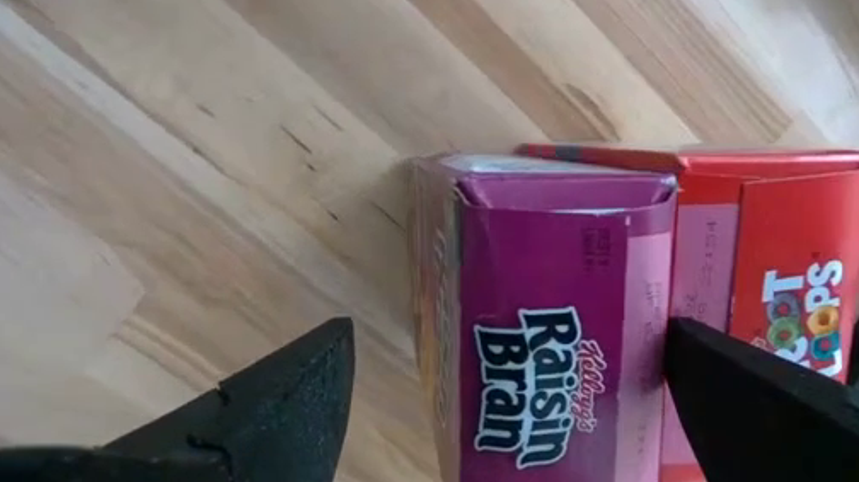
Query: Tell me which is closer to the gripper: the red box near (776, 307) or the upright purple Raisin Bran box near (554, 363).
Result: The upright purple Raisin Bran box.
